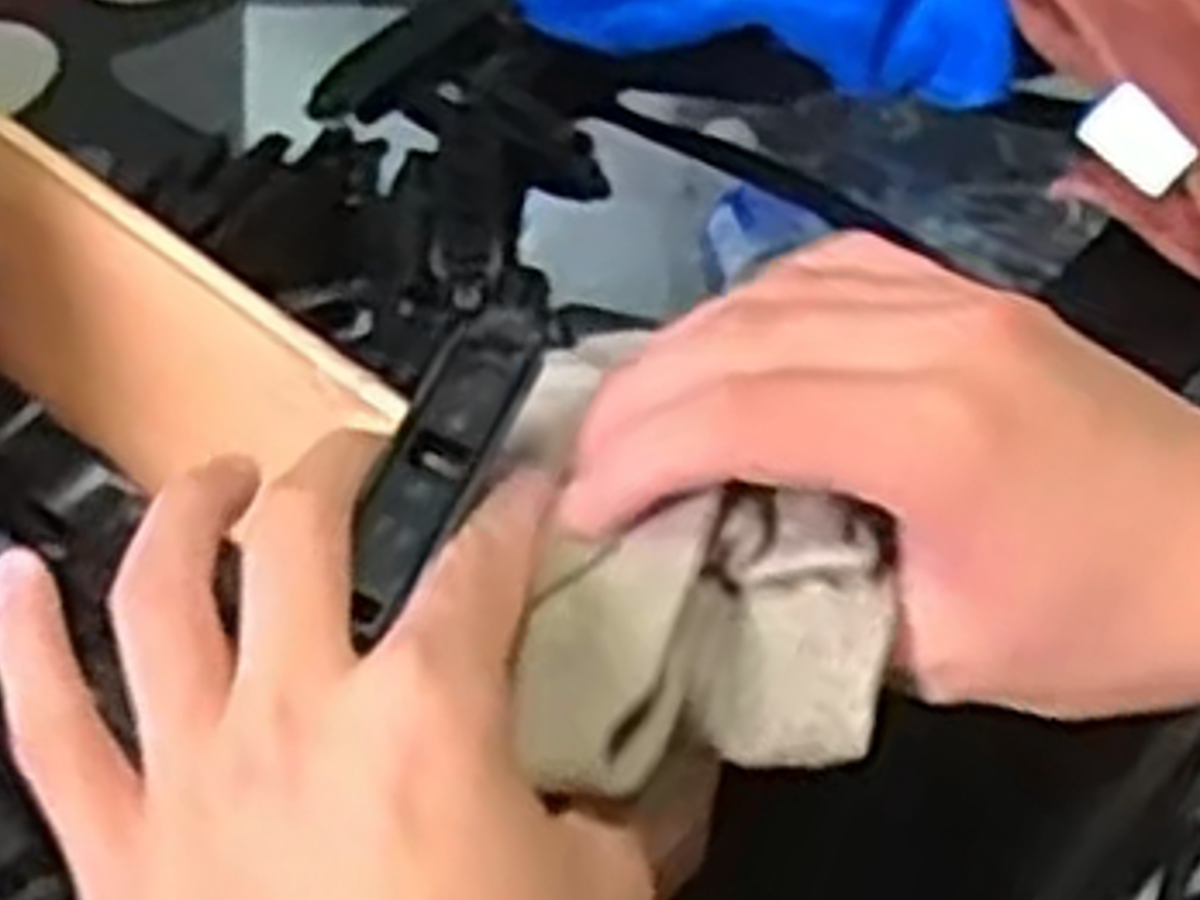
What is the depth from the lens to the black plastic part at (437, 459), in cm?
43.1
